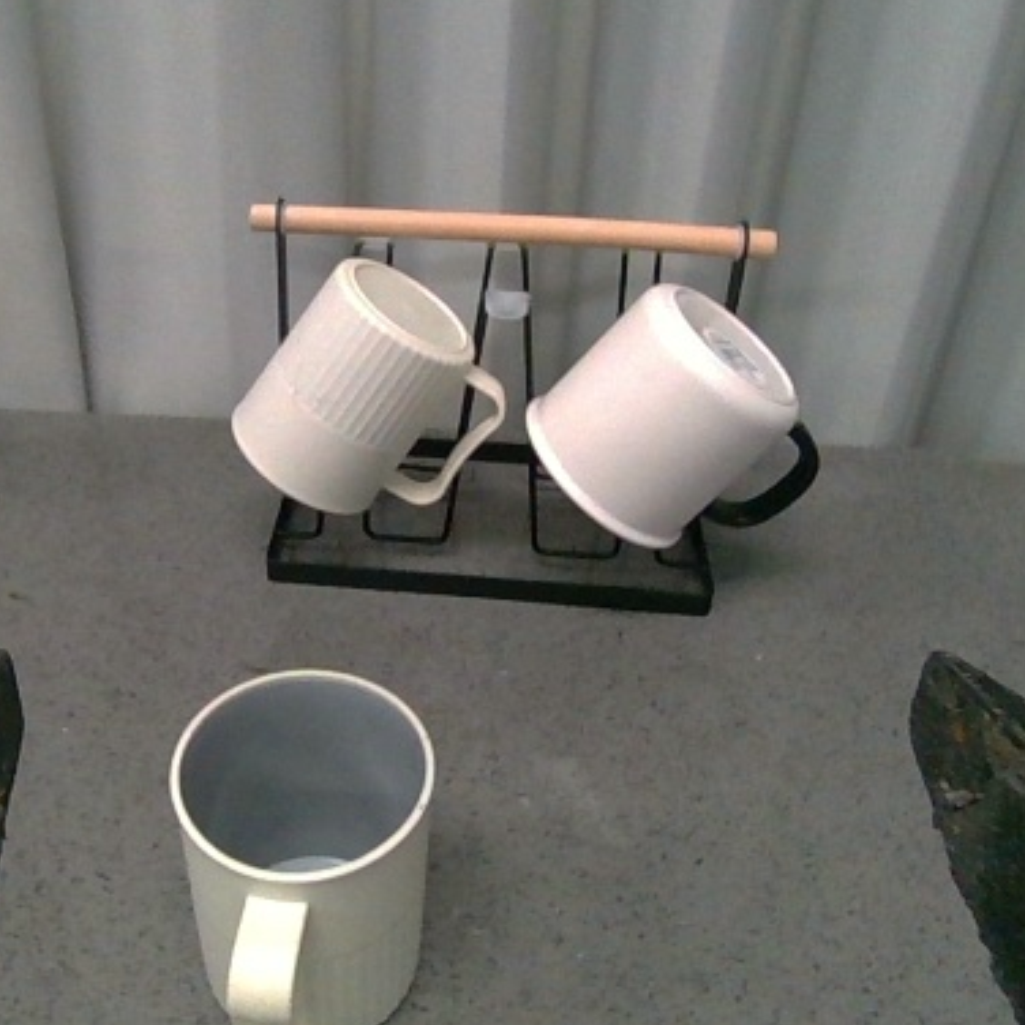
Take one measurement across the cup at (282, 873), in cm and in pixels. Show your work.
True size: about 7.0 cm
Endpoints: (189, 873), (423, 873)
Size in pixels = 423 - 189 = 234 px
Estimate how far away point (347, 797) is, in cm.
39.6
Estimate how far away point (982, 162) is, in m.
0.601
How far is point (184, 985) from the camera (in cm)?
37.3
